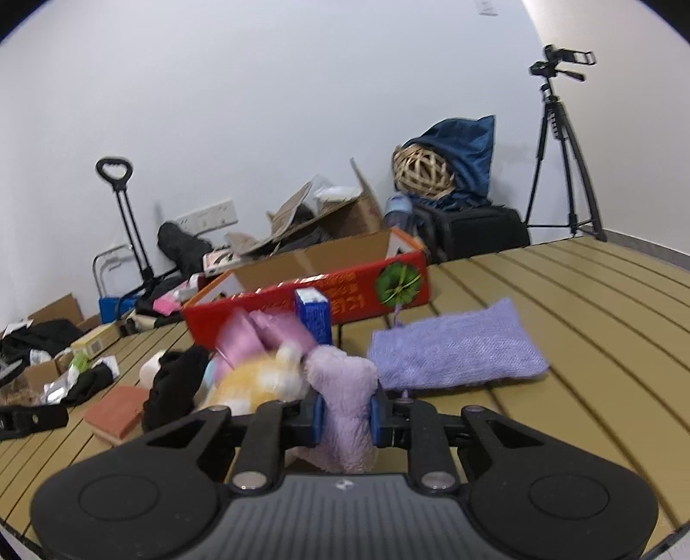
Q: the camera and the black cloth @ 172,383 less than 11 cm apart?
A: no
Q: Is the red box @ 280,302 out past 90 cm from the camera?
A: no
Q: Determine whether the spot at 147,208 is positioned farther from the camera than the spot at 359,252.
A: yes
Q: depth check: the spot at 203,170 vs the plush toy @ 345,409, which is farther
Reply in plain English.
A: Looking at the spot at 203,170 and the plush toy @ 345,409, the one further back is the spot at 203,170.
Q: For this image, determine the depth of the spot at 211,170. Roughly is fine. Reply in plain English.
A: The spot at 211,170 has a depth from the camera of 104 cm.
Q: So how far away from us is the spot at 282,139 in this picture? Roughly is fine. Reply in plain English.
A: The spot at 282,139 has a depth from the camera of 101 cm.
